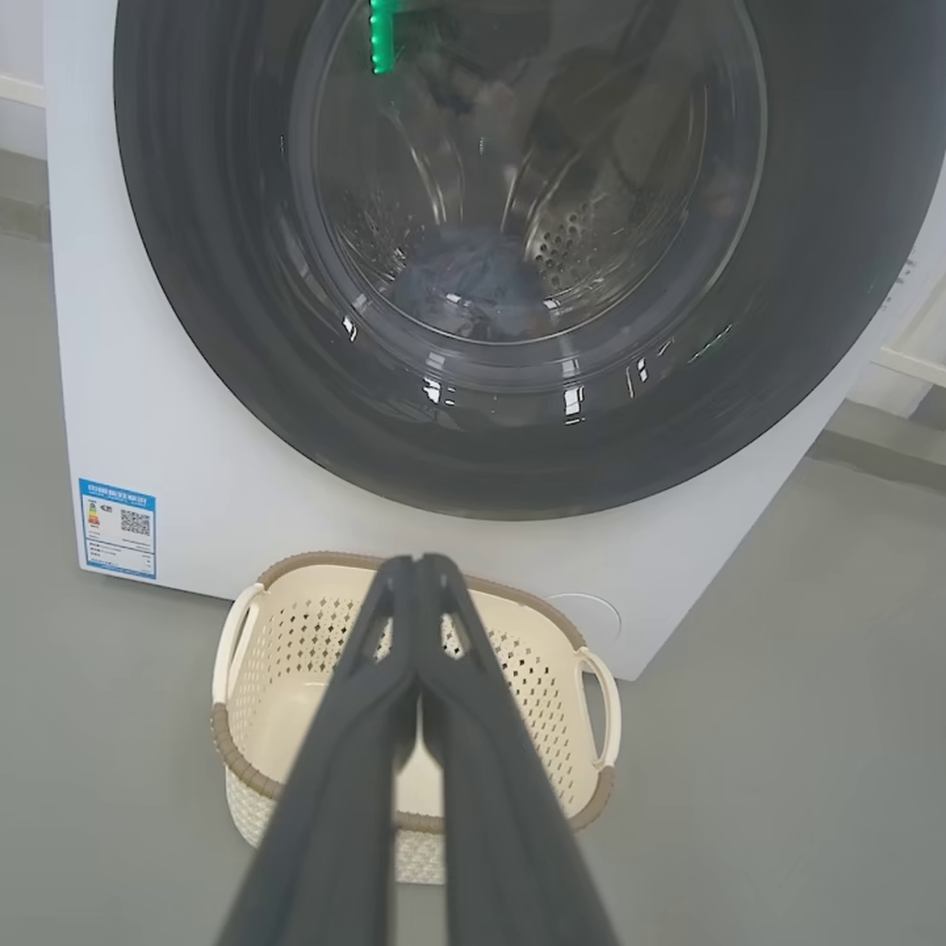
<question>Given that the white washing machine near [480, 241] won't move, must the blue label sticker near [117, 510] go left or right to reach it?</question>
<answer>right</answer>
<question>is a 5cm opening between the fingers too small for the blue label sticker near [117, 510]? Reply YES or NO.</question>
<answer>YES</answer>
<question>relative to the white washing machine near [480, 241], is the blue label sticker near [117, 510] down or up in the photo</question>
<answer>down</answer>
